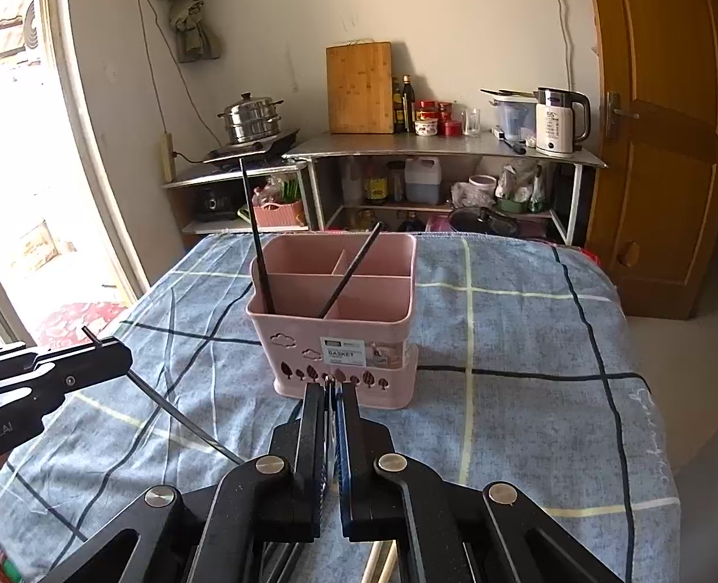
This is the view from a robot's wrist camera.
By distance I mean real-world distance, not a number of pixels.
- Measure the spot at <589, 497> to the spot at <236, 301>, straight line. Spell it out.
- five hundred ten millimetres
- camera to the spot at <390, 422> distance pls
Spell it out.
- three hundred twenty-three millimetres
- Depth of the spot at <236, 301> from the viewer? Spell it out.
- five hundred nine millimetres
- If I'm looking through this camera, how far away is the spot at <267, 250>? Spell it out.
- three hundred fifty-two millimetres
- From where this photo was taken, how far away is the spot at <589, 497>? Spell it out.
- two hundred nineteen millimetres
